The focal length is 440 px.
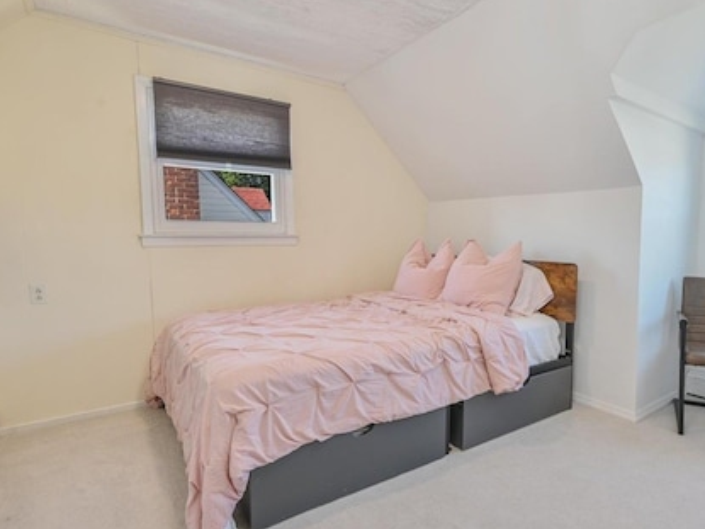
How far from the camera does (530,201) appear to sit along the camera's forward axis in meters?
3.20

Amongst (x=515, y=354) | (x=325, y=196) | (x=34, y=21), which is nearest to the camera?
(x=515, y=354)

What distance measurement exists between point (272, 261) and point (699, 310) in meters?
3.04

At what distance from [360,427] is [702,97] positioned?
9.42 feet

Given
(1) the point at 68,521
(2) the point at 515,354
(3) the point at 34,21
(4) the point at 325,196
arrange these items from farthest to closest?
(4) the point at 325,196
(3) the point at 34,21
(2) the point at 515,354
(1) the point at 68,521

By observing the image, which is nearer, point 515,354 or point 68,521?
point 68,521

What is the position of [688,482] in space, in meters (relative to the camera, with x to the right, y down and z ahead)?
(1.61, 1.04, 1.82)

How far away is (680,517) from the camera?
5.24 feet

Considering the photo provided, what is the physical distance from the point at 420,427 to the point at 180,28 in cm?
268

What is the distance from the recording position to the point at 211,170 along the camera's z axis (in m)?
3.34

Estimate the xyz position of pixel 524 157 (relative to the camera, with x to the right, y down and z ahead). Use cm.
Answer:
(123, -75, 294)

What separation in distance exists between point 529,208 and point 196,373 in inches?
99.0

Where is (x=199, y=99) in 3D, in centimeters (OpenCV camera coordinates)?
(-96, -108, 315)

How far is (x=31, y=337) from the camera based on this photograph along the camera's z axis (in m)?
2.91

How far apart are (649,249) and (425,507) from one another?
6.78ft

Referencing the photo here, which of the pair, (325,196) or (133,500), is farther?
(325,196)

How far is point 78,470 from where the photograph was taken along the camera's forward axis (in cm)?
241

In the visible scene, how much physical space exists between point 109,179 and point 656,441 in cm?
362

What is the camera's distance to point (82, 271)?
9.78ft

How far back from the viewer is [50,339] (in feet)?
9.66

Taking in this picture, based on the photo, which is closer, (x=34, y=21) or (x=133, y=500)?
(x=133, y=500)

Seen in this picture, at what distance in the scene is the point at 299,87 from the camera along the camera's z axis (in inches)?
138

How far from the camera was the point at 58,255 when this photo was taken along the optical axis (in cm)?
293
